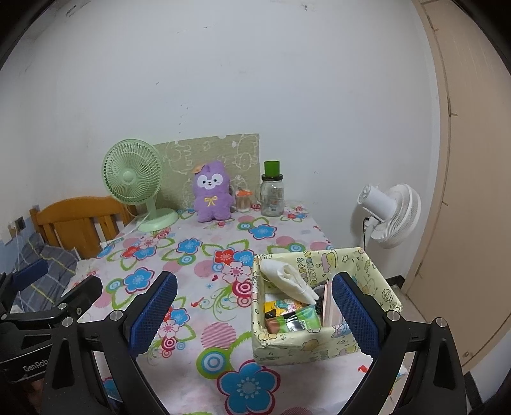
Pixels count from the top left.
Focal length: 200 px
Looking at the purple plush toy @ (213, 200), how wide is it (metres)? Return JSON. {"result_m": 0.126}
How far is the white fan @ (394, 211) from where the picture was taken (metres)? Return JSON. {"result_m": 0.645}
Given the purple plush toy @ (213, 200) and the yellow patterned box @ (329, 342), return the one farther from the camera. Return JSON. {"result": "purple plush toy"}
The yellow patterned box @ (329, 342) to the white fan @ (394, 211), how far (metres)? Return JSON. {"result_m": 0.686}
